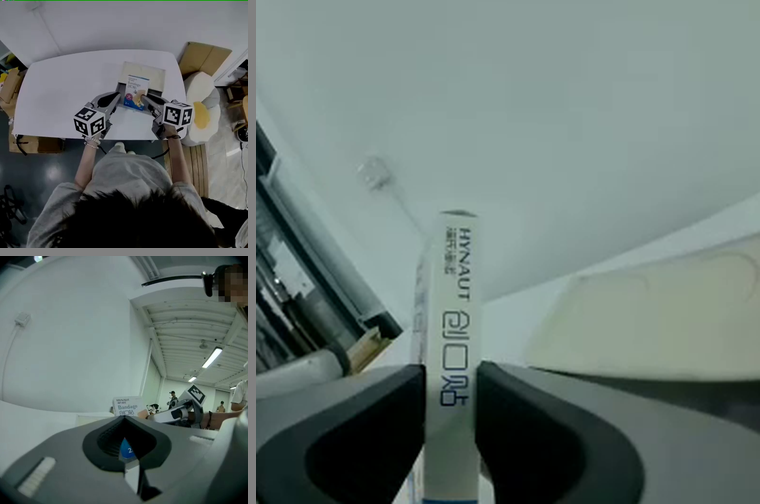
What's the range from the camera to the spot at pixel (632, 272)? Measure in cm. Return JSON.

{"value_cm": 31.4}

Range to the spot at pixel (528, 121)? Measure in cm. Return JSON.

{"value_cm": 59.4}

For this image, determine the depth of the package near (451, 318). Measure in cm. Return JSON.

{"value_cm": 10.7}

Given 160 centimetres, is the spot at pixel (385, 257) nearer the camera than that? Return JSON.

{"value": true}

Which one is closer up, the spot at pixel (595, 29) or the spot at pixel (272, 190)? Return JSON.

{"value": "spot at pixel (595, 29)"}

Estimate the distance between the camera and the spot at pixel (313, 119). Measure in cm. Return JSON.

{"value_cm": 75.5}

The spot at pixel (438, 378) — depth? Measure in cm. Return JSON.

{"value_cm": 10.2}

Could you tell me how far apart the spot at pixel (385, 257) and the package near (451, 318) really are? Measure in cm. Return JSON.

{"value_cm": 91.4}

